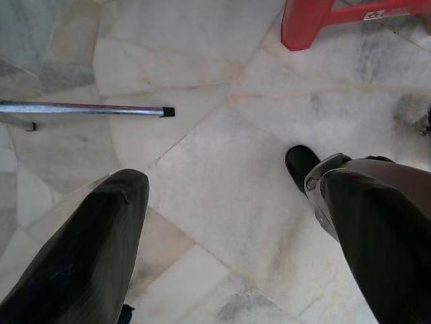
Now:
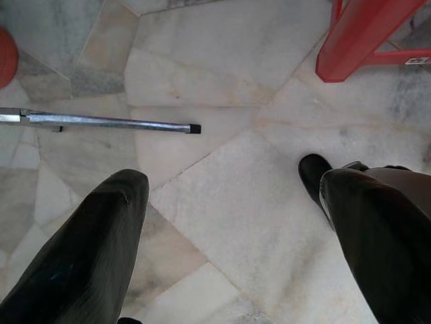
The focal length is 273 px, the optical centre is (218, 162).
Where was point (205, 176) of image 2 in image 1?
[183, 158]
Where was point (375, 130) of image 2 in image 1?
[345, 93]
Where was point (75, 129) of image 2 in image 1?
[49, 126]
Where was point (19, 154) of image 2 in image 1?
out of view
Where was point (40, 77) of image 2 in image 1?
[7, 78]
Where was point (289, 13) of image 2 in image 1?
out of view
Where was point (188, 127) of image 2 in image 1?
[161, 111]
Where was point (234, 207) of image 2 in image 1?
[216, 186]
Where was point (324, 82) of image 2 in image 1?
[291, 50]
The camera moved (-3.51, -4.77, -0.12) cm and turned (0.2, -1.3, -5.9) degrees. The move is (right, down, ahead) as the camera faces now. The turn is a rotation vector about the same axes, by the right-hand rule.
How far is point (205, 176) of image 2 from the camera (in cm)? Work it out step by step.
Same point in image 1: (183, 158)
Lens distortion: small
With the camera's turn undone = (183, 158) rotated by (-0.2, 1.3, 5.9) degrees = (190, 156)
Disparity in y = 156 - 176 = -20 px
Pixels from centre = 156 - 162 = -6 px
Depth = (focal length * move down - pixels from centre * move ahead) / disparity = (273 * (-4.77) - (-6) * (-0.12)) / (-20) = (-1302.21 - 0.72) / (-20) = -1302.93 / (-20) = 65.1 cm
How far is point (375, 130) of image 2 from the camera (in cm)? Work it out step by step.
Same point in image 1: (345, 93)
Lens distortion: small
With the camera's turn undone = (345, 93) rotated by (-0.2, 1.3, 5.9) degrees = (359, 107)
Disparity in y = 107 - 130 = -23 px
Pixels from centre = 107 - 162 = -55 px
Depth = (focal length * move down - pixels from centre * move ahead) / disparity = (273 * (-4.77) - (-55) * (-0.12)) / (-23) = (-1302.21 - 6.6) / (-23) = -1308.81 / (-23) = 56.9 cm
